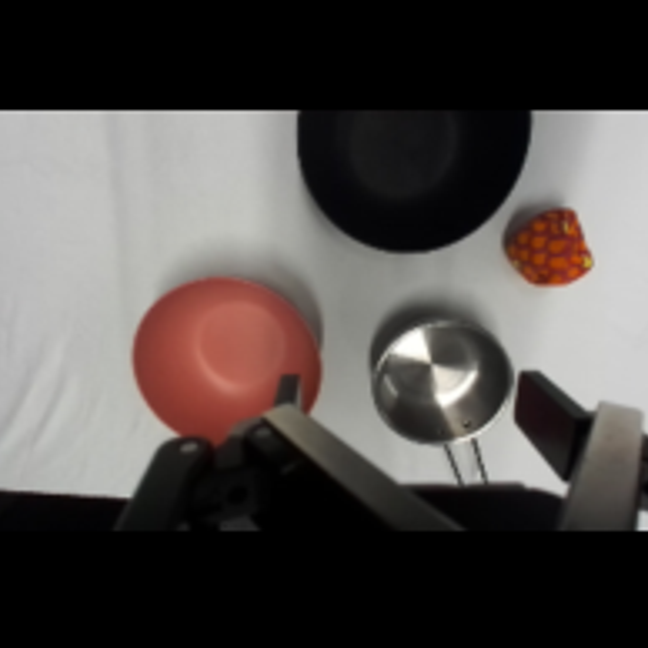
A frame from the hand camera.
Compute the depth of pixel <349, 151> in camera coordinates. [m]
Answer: 0.359
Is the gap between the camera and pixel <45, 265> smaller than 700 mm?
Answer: yes
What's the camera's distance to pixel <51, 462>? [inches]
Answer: 18.9
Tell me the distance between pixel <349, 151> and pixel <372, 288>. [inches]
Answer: 5.0
